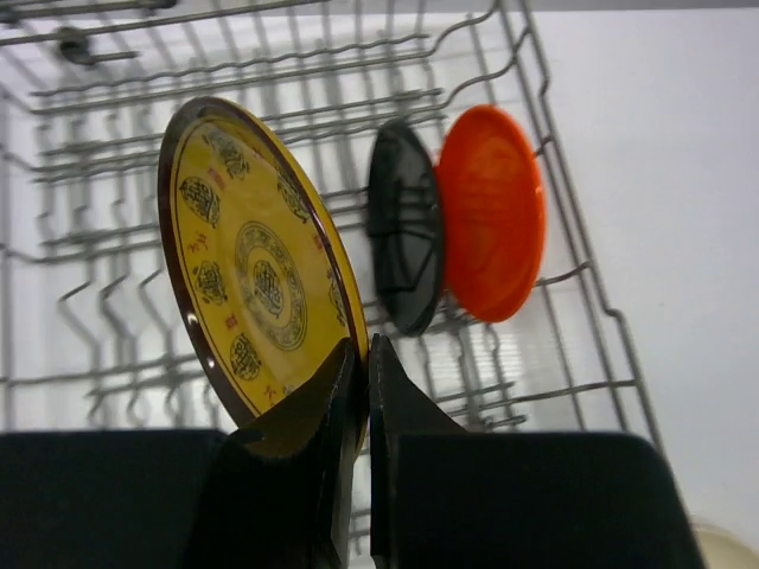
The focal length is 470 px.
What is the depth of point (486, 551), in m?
0.029
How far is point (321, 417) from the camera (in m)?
0.088
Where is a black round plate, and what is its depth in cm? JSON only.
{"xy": [403, 237], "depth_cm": 33.4}
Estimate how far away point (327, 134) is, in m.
0.428
